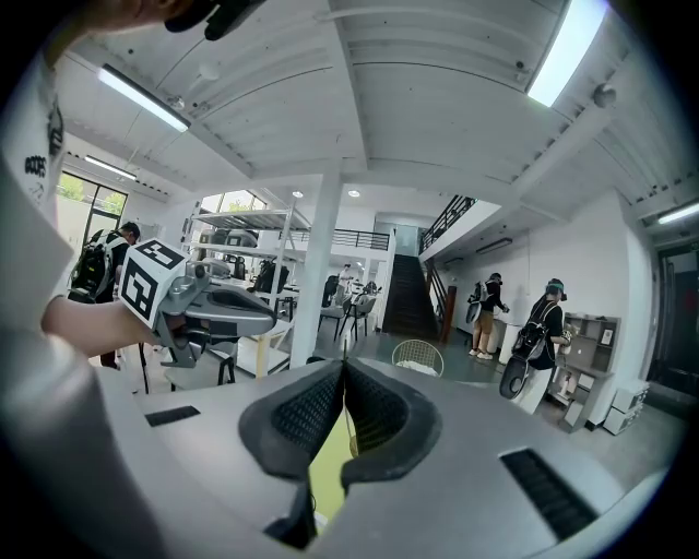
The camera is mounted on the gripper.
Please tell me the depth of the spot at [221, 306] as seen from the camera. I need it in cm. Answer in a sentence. The spot at [221, 306] has a depth from the camera of 16.3 cm.
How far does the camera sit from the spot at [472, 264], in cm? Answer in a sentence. The z-distance from the camera to the spot at [472, 264] is 439.0 cm.
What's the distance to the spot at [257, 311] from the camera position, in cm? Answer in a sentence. The distance between the lens and the spot at [257, 311] is 18.8 cm.
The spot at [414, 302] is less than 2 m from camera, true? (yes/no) no
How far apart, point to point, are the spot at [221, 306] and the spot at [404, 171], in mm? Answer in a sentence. From the spot at [221, 306] to the spot at [404, 171] it is 2379 mm.
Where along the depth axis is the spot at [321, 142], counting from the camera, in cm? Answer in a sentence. The estimated depth of the spot at [321, 142] from the camera is 176.3 cm.
